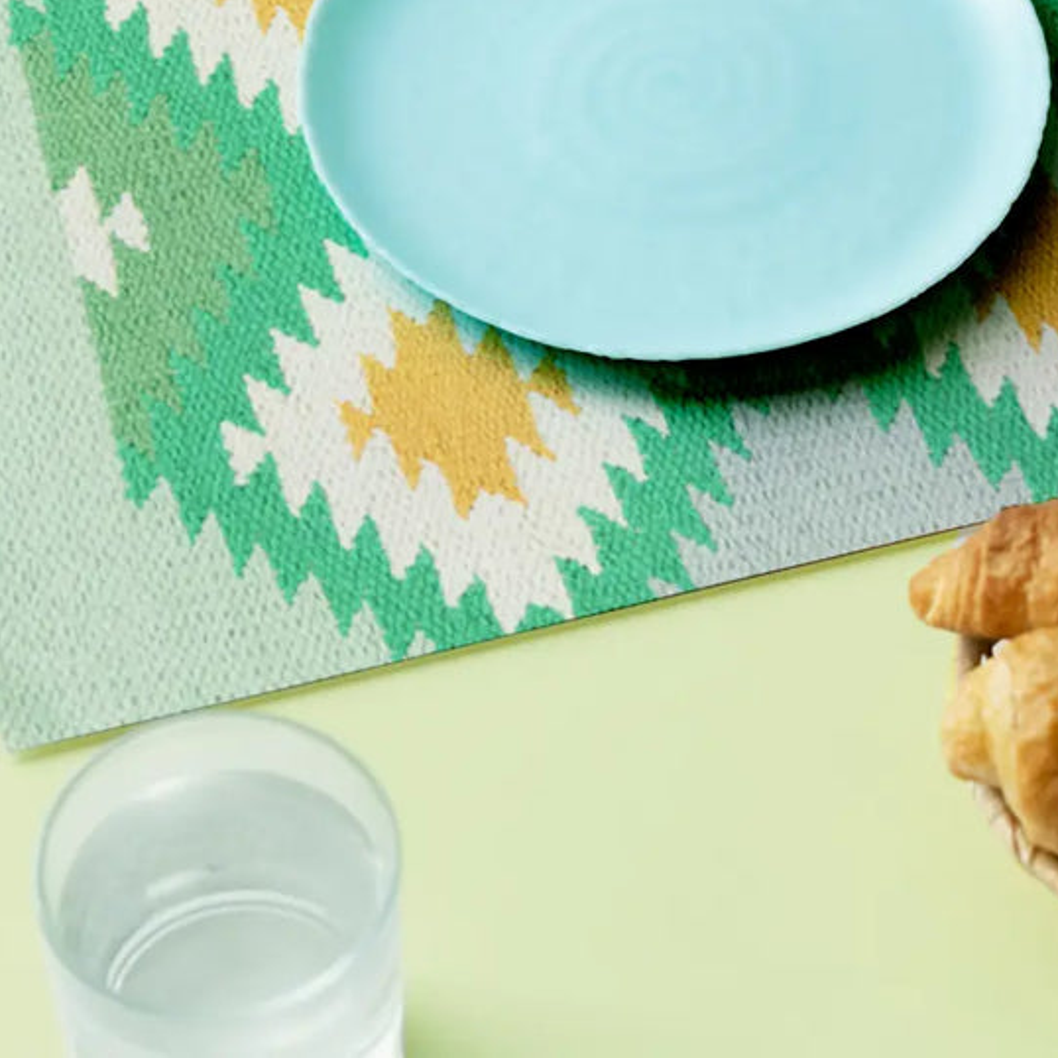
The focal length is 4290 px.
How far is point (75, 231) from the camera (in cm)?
122.2
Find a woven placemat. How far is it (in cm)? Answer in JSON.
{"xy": [526, 490], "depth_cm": 116.5}
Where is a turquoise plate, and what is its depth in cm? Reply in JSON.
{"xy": [675, 81], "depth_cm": 125.8}
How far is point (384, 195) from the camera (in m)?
1.23
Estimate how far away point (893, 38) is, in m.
1.27
